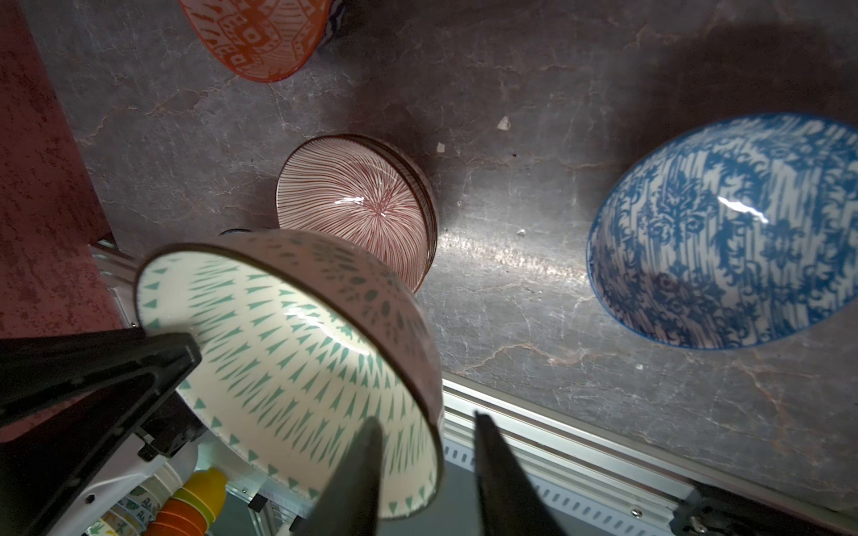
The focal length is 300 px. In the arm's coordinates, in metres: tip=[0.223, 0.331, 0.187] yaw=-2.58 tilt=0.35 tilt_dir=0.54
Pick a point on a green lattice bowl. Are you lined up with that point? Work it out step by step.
Green lattice bowl: pixel (305, 322)
Where the gripper would land: (425, 433)
Offset right in the image ≈ -0.077 m
Offset up in the image ≈ -0.005 m (measured parallel to the ground, though from here the point appears above the landing spot)
Image right, in the arm's axes = (cos(yaw), sin(yaw)) = (cos(-2.58), sin(-2.58)) = (-0.846, -0.533)
Image up, in the arm's axes = (-sin(yaw), cos(yaw)) = (0.533, -0.846)
Move = offset right · image right + offset up · image up = -0.077 · (-0.846, -0.533) + (-0.005) · (0.533, -0.846) = (0.062, 0.045) m
Goal = tip + move = (0.223, 0.331) + (0.062, 0.045) = (0.285, 0.376) m
Length of the move = √(0.062² + 0.045²) = 0.077 m
Lined up (within 0.02 m)? 0.077 ≥ 0.02, so no
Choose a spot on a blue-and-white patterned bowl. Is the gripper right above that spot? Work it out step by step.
Blue-and-white patterned bowl: pixel (722, 248)
Where the gripper would land: (425, 433)
Offset right in the image ≈ 0.135 m
Offset up in the image ≈ 0.013 m
Image right, in the arm's axes = (cos(yaw), sin(yaw)) = (cos(-2.58), sin(-2.58)) = (-0.846, -0.533)
Image up, in the arm's axes = (-sin(yaw), cos(yaw)) = (0.533, -0.846)
Move = offset right · image right + offset up · image up = 0.135 · (-0.846, -0.533) + 0.013 · (0.533, -0.846) = (-0.107, -0.083) m
Goal = tip + move = (0.223, 0.331) + (-0.107, -0.083) = (0.116, 0.248) m
Length of the move = √((-0.107)² + (-0.083)²) = 0.135 m
Lined up (within 0.02 m)? 0.135 ≥ 0.02, so no
